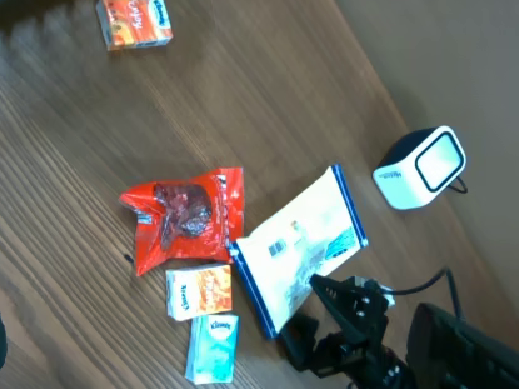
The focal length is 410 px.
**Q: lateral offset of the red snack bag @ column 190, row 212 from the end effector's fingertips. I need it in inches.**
0.7 in to the left.

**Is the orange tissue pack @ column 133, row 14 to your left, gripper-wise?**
Yes.

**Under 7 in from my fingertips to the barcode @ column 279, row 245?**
No.

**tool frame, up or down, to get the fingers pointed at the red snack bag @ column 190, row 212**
Down.

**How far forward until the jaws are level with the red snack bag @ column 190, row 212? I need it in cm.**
29.8 cm.

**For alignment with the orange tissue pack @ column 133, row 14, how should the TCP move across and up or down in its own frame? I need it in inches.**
3.1 in to the left, 1.7 in up.

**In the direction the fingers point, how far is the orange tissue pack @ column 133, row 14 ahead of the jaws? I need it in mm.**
400 mm.

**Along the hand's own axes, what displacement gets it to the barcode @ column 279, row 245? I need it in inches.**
3.7 in to the right, 9.2 in down, 14.5 in forward.

